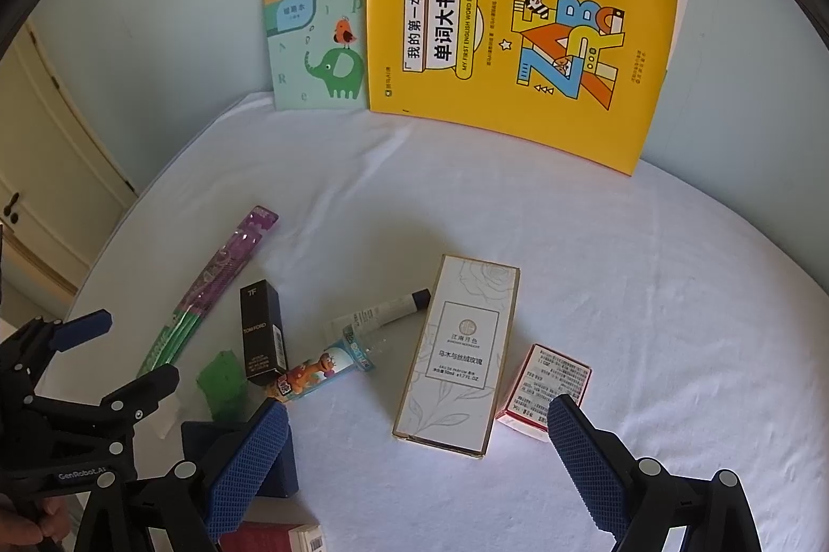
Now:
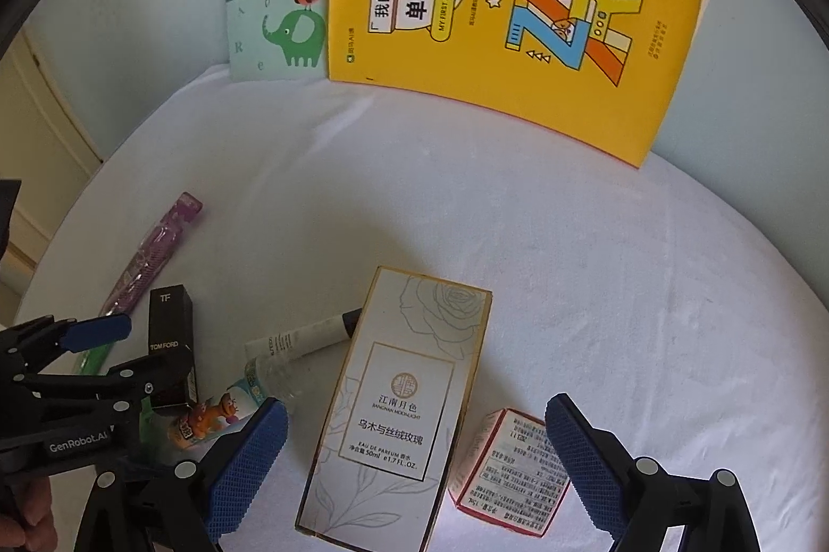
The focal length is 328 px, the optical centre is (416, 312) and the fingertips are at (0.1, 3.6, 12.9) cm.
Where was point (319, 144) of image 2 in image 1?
[372, 168]
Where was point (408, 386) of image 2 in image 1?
[470, 327]
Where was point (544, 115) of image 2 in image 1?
[551, 138]
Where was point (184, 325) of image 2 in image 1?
[269, 311]
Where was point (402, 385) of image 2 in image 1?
[466, 327]
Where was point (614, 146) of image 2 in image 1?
[609, 160]
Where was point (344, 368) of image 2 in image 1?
[426, 319]
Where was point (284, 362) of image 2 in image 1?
[367, 330]
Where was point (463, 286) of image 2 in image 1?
[500, 265]
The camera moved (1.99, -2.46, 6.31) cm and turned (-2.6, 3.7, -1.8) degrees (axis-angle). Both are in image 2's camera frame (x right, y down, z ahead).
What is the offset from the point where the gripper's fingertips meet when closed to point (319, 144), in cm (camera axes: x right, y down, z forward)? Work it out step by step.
Same point in image 1: (372, 168)
Lens distortion: too large to triangulate
Depth ≈ 23.5 cm
Right of the camera ≈ -8.0 cm
Down from the camera ≈ -13.8 cm
From the fingertips = (right, down, depth) - fingertips = (-8.0, -13.8, 23.5) - (0.1, 3.6, 12.9) = (-8.1, -17.4, 10.6) cm
If I closed now, would that point be between the fingertips? no
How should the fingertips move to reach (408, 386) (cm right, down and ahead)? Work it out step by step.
Same point in image 1: (470, 327)
Lens distortion: small
With the camera's turn undone = (470, 327) rotated by (2.6, -3.7, 1.8) degrees = (448, 313)
Parallax in y = 313 - 386 = -73 px
Pixels from centre = 313 - 312 = 1 px
Depth = (focal length × move down - pixels from centre × move ahead) / parallax = (328 × (-2.46) - 1 × 6.31) / (-73) = (-806.88 - 6.31) / (-73) = -813.19 / (-73) = 11.1 cm
Right of the camera = (x - centre x) × depth / focal length = (408 - 416) × 11.1 / 328 = -0.3 cm
Down from the camera = (y - centre y) × depth / focal length = (386 - 312) × 11.1 / 328 = 2.5 cm
From the fingertips = (right, down, depth) - fingertips = (-0.3, 2.5, 11.1) - (0.1, 3.6, 12.9) = (-0.4, -1.1, -1.8) cm
If I closed now, would that point be between the fingertips? maybe
